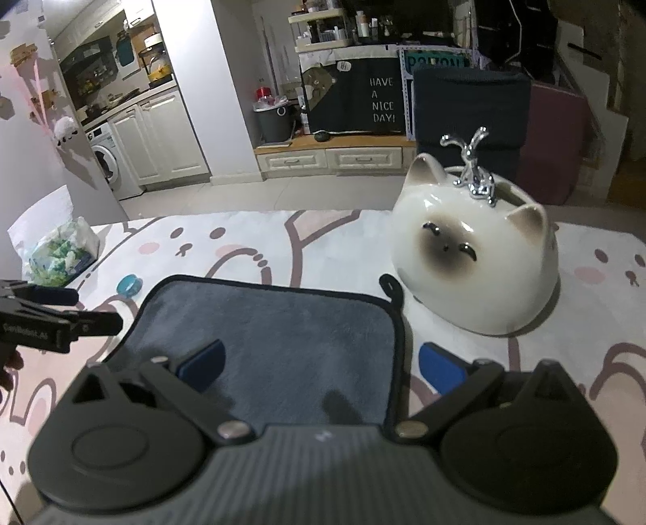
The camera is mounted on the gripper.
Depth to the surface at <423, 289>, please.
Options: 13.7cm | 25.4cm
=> 25.4cm
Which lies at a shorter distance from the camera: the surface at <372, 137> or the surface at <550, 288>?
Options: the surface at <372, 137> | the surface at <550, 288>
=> the surface at <550, 288>
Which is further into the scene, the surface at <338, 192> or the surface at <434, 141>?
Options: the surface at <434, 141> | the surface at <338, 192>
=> the surface at <338, 192>
